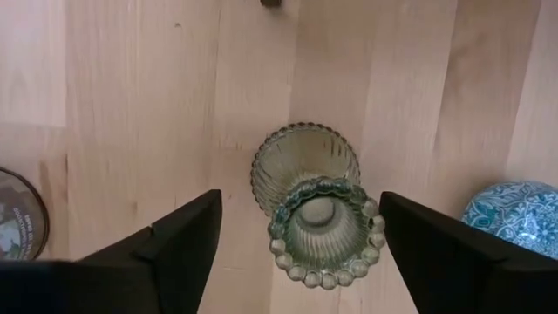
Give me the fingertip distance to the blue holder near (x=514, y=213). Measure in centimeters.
11.7
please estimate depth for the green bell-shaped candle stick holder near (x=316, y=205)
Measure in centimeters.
10.3
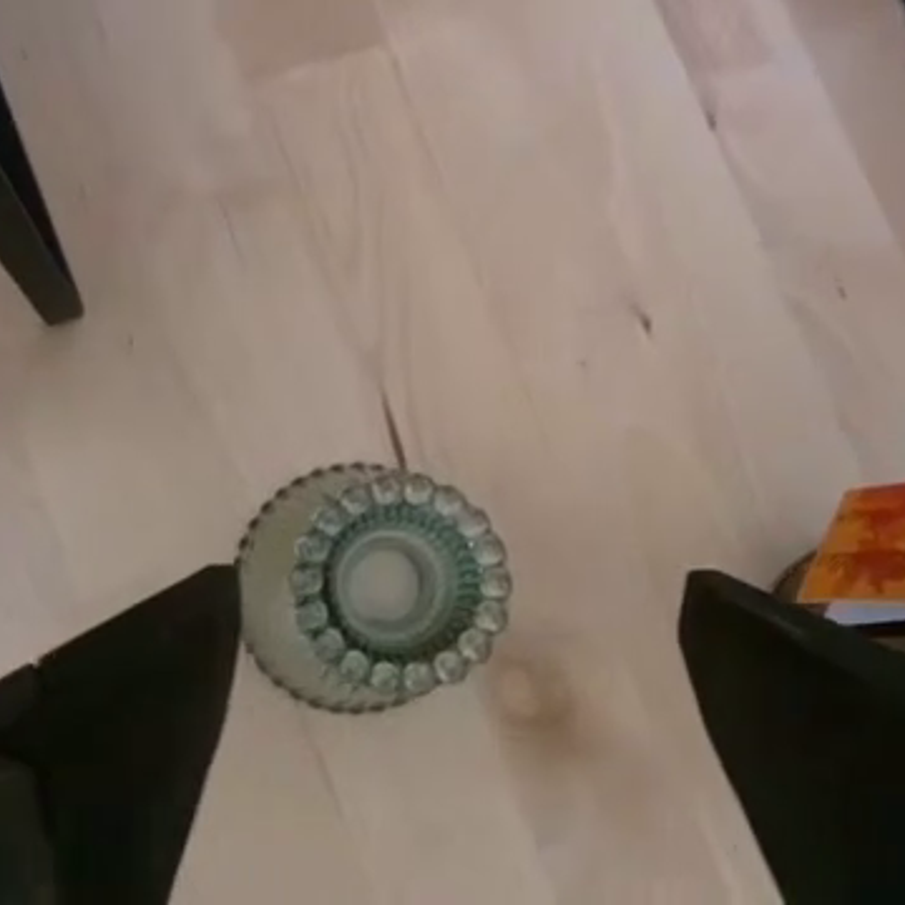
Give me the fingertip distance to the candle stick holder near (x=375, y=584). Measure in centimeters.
4.0
